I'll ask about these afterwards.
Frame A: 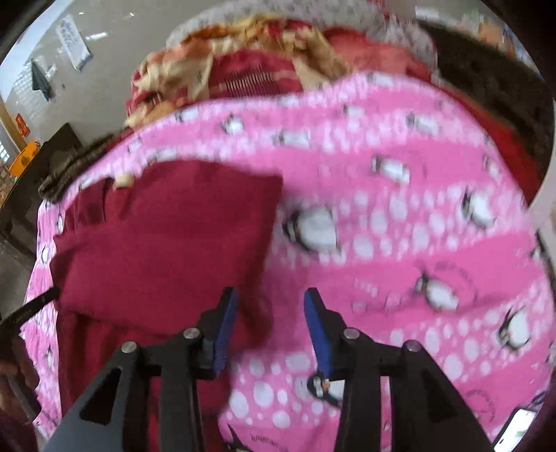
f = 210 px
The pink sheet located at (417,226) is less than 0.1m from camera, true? No
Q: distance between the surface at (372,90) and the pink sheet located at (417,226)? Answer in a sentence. They're about 0.248m apart.
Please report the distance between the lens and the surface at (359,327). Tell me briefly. Depth: 0.149m.
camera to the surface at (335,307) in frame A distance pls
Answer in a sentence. It's roughly 0.161m from the lens.
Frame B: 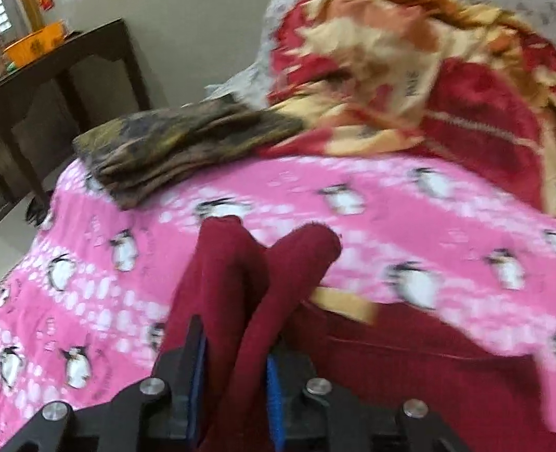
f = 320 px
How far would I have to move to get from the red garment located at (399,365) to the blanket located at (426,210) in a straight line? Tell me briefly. Estimated: 0.176m.
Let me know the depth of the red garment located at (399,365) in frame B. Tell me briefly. About 0.188m from the camera.
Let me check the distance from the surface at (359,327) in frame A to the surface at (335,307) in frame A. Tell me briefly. Approximately 0.026m.
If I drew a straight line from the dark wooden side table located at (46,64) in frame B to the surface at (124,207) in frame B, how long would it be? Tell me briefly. Close to 1.280m.
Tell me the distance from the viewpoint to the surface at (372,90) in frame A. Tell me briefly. 0.255m, roughly.
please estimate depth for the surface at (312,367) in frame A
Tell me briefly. Estimated at 0.140m.
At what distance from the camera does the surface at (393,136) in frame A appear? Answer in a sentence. I'd estimate 0.203m.
